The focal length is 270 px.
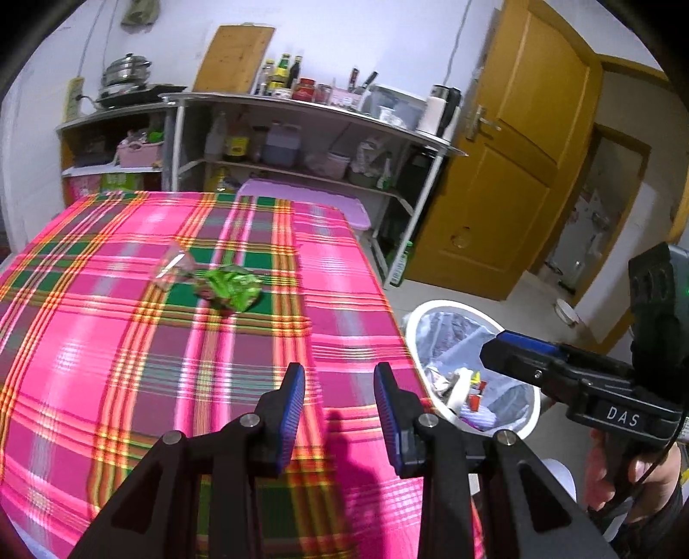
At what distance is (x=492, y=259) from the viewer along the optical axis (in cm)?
133.6

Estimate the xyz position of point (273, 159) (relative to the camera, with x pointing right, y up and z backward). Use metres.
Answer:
(-0.319, 0.661, -1.082)

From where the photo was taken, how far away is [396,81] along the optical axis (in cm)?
98.6

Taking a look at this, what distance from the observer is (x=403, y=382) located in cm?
22.8

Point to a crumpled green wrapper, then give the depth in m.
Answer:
(230, 285), 0.220 m

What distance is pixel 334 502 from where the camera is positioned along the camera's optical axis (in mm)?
133

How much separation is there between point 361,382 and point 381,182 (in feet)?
3.89

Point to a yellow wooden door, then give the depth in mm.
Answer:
(508, 181), 1030 mm

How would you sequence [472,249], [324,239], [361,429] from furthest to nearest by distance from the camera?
[472,249] → [324,239] → [361,429]

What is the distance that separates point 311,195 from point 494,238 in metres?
0.98

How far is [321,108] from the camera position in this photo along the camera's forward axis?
0.72m

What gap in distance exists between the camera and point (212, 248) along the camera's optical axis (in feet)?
1.00

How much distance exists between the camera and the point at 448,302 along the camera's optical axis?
0.40m

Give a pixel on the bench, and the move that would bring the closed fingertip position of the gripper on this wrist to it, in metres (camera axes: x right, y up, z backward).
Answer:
(128, 366), offset (-0.171, -0.018, -0.027)

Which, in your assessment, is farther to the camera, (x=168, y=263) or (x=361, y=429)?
(x=168, y=263)

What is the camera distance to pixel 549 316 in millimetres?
1674

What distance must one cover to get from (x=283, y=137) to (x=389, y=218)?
2.308 ft

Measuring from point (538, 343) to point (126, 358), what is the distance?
32.2cm

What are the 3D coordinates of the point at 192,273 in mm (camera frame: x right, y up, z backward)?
(-160, 30, -252)

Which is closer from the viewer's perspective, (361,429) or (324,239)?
(361,429)
